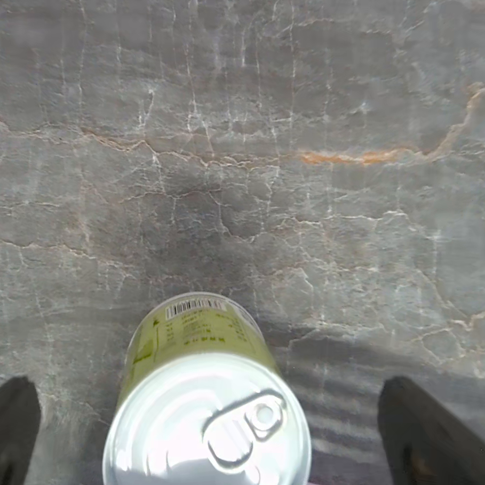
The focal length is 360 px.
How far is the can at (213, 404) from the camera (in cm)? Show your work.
True size ≈ 6.5 cm
Edges: (118, 404), (299, 404)
Size in pixels = 299 − 118 = 181 px
Distance = focal length × true size ÷ size in pixels = 360 × 6.5 ÷ 181 = 12.9 cm
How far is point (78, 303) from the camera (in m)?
0.18
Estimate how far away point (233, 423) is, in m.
0.13
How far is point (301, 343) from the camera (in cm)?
19.5
